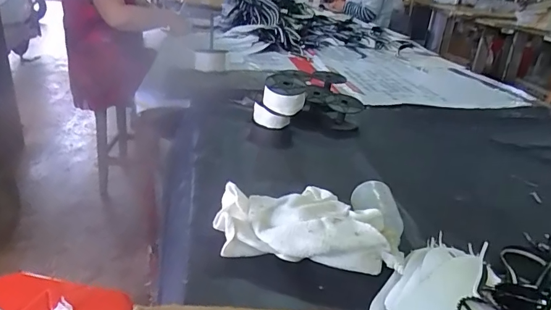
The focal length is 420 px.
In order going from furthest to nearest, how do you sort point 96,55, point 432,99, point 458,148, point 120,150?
point 120,150, point 96,55, point 432,99, point 458,148

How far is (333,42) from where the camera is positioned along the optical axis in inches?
75.31

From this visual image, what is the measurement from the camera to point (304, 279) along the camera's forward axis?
54.7cm

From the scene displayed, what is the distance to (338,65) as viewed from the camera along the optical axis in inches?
63.72

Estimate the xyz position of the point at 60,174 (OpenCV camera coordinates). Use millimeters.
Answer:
(-1099, 99, 2136)

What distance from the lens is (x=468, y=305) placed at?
0.470 meters

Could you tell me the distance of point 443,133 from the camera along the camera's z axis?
45.11 inches

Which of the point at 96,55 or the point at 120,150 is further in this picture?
the point at 120,150

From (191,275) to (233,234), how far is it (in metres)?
0.073

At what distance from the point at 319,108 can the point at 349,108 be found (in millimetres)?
91

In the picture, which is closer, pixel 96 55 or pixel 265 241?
pixel 265 241

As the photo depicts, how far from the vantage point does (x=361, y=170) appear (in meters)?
0.887

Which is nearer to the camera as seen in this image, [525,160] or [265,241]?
[265,241]

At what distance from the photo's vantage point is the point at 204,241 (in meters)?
0.575

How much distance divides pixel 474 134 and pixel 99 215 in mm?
1597

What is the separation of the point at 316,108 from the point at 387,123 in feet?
0.814

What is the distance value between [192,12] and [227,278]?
2320 millimetres

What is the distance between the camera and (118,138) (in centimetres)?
208.6

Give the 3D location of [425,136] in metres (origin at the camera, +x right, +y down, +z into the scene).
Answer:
(0.414, -0.052, 1.157)

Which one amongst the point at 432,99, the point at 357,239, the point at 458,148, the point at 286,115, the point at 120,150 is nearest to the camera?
the point at 357,239

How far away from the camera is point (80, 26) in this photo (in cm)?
172.7

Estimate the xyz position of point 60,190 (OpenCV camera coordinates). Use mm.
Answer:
(-1067, 176, 2073)

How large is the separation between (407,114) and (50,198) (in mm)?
1742
